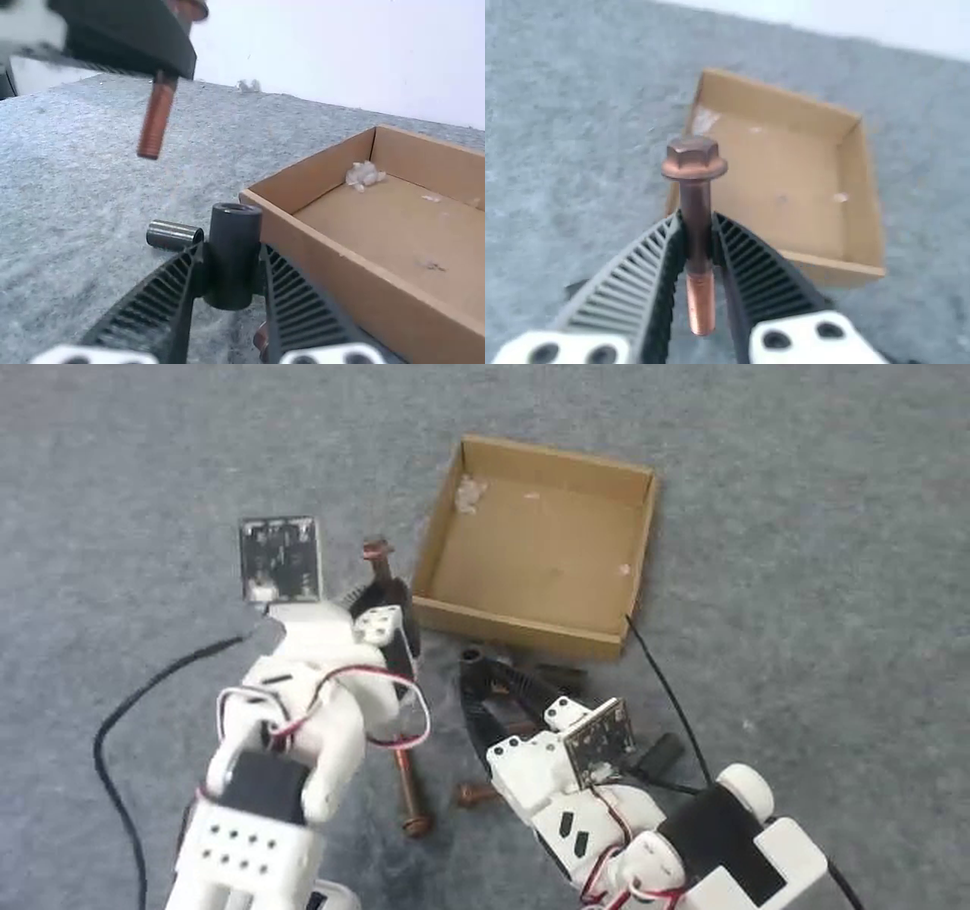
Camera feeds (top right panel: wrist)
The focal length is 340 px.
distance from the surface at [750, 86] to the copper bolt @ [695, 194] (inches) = 7.2
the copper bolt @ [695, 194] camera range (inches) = 4.3
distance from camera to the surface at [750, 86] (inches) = 10.7
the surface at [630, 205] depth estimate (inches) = 9.8
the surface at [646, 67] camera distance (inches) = 12.4
